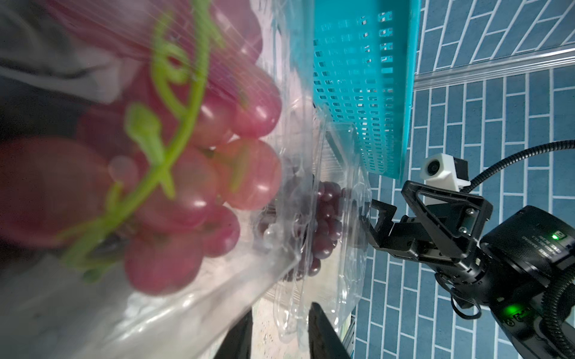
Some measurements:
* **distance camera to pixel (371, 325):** 0.639 metres
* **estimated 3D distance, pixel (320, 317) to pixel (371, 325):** 0.710 metres
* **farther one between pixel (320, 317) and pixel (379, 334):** Pixel (379, 334)
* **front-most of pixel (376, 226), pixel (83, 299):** Pixel (83, 299)
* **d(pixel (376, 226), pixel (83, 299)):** 0.310 metres
